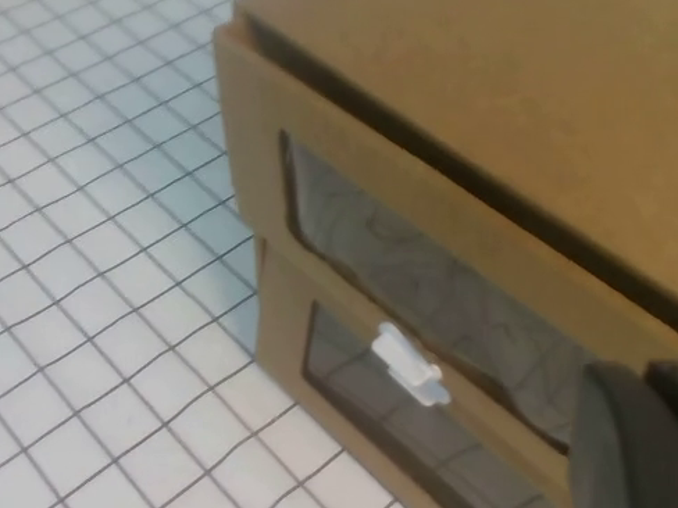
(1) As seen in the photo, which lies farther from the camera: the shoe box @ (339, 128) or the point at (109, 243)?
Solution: The point at (109, 243).
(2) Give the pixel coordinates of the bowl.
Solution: Not in view.
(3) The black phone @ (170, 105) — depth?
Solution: Can't see any black phone.
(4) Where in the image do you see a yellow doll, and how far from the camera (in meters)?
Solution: Not in this picture.
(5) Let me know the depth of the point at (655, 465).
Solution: 0.075 meters.
